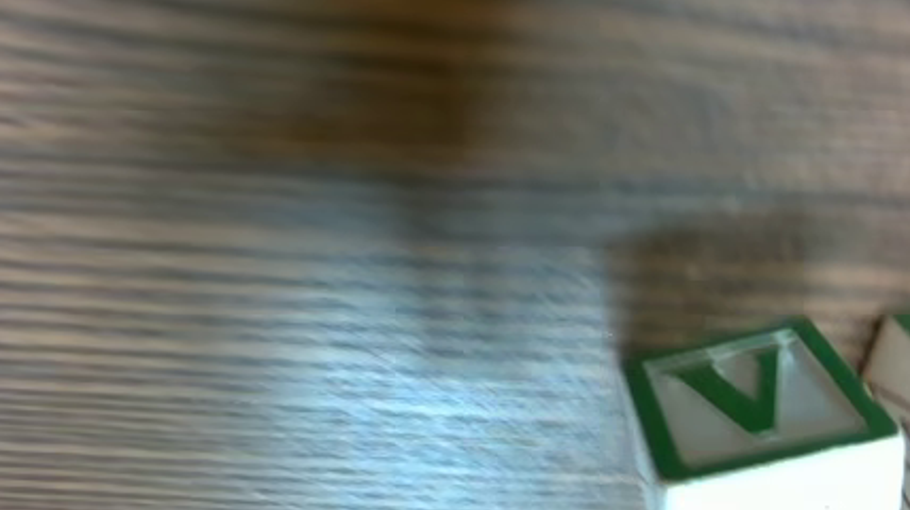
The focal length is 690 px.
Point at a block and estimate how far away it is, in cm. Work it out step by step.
Pixel: (768, 440)
Endpoints: (652, 503), (902, 444)
Span in the image = sqrt((902 - 652)**2 + (503 - 444)**2) = 257 px
Real span ~ 3.1 cm
Depth = focal length * real span / span in the image = 690 * 3.1 / 257 = 8.3 cm
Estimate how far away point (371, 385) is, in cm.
11.3
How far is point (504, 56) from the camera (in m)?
0.086
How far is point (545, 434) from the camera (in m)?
0.119
